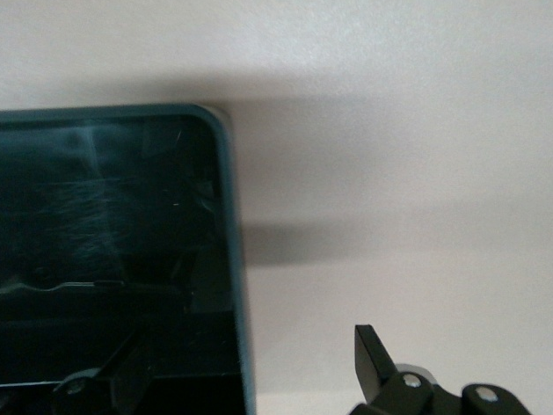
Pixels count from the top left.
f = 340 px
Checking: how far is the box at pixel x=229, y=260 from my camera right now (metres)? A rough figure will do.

0.25 m.

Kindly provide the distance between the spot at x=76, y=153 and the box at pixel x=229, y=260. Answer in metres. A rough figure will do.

0.12 m.

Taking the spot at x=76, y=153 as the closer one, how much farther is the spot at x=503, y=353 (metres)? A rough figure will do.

0.07 m.

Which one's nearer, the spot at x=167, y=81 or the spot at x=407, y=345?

The spot at x=167, y=81.

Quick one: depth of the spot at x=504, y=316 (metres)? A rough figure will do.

0.27 m.

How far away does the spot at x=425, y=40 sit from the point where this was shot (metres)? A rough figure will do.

0.20 m.

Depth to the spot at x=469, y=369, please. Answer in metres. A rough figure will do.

0.29 m.

